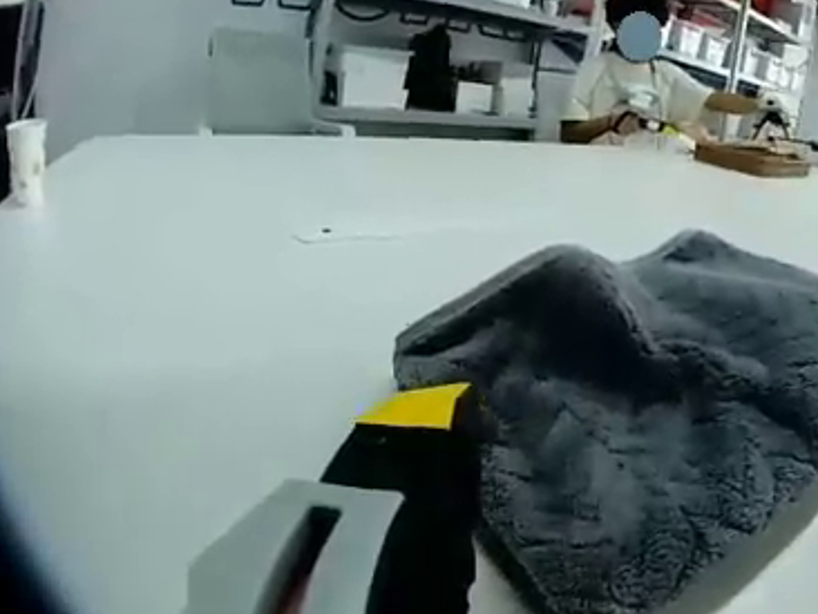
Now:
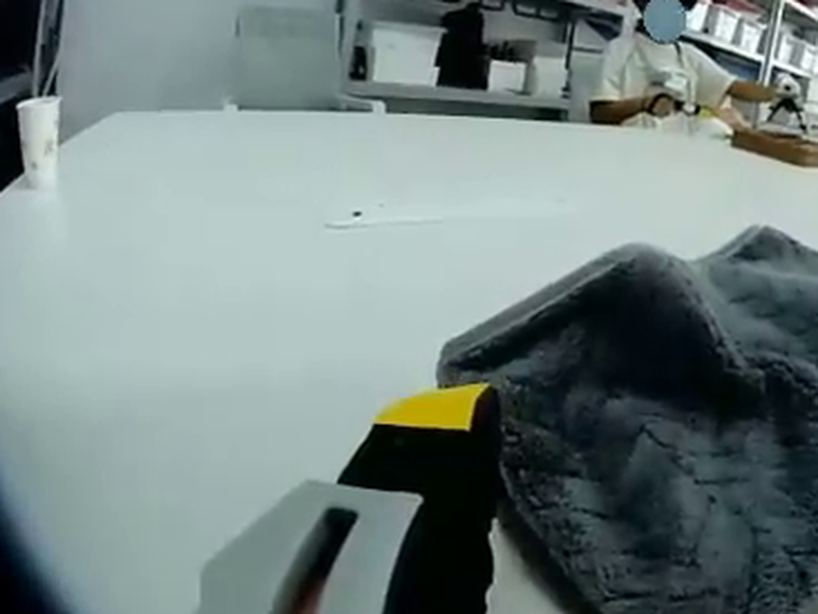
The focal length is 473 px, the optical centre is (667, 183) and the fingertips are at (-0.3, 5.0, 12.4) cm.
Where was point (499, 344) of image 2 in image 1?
[442, 333]
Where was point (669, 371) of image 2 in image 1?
[589, 356]
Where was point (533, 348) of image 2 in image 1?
[471, 335]
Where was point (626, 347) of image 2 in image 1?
[553, 334]
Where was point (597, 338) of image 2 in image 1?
[528, 327]
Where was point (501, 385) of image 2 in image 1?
[442, 366]
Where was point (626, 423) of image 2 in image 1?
[550, 400]
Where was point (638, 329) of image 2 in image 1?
[562, 319]
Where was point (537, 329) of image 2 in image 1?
[475, 319]
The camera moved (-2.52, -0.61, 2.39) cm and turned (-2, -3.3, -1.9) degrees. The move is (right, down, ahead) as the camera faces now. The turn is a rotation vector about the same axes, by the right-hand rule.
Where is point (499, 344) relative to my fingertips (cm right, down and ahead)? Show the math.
Same point in image 1: (442, 333)
Lens distortion: too large to triangulate
Depth by eye ≈ 16.1 cm
Right of the camera ≈ -6.3 cm
Down from the camera ≈ 6.0 cm
From the fingertips = (right, down, depth) - fingertips = (-6.3, 6.0, 16.1) - (-0.3, 5.0, 12.4) = (-6.0, 1.0, 3.7) cm
Between the fingers? no
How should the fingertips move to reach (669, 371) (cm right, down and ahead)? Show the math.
Same point in image 1: (589, 356)
Lens distortion: too large to triangulate
Depth by eye ≈ 17.7 cm
Right of the camera ≈ 0.1 cm
Down from the camera ≈ 7.5 cm
From the fingertips = (right, down, depth) - fingertips = (0.1, 7.5, 17.7) - (-0.3, 5.0, 12.4) = (0.4, 2.5, 5.3) cm
Between the fingers? no
